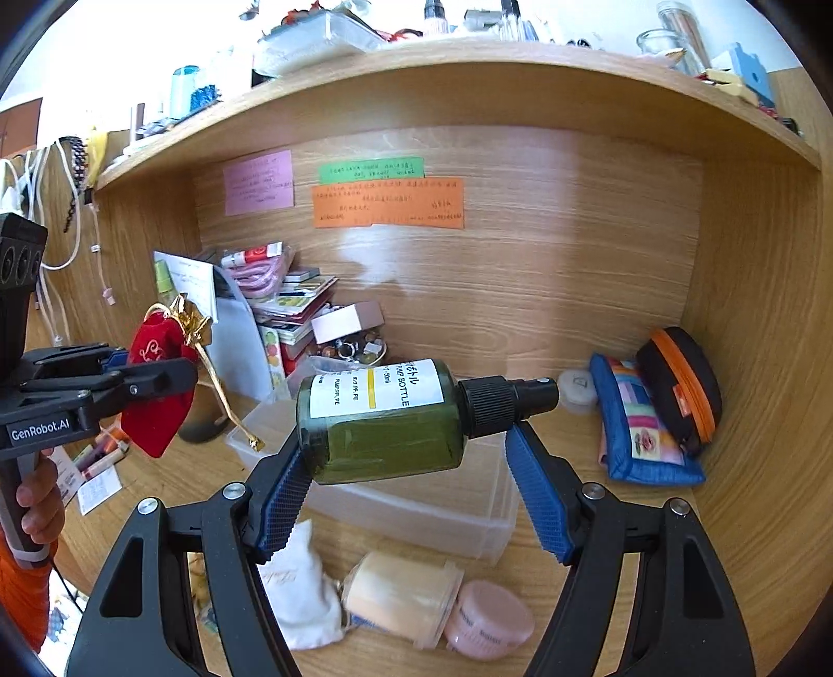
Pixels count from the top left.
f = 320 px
(1) Ignore everything else; how wide is the green pump bottle seen at (x=394, y=419)? Answer in cm. Return JSON.
Solution: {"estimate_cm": 3.7}
(2) Please tell me the depth of the green pump bottle seen at (x=394, y=419) as seen from the camera. Answer in cm. Return JSON.
Solution: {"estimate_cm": 9.4}
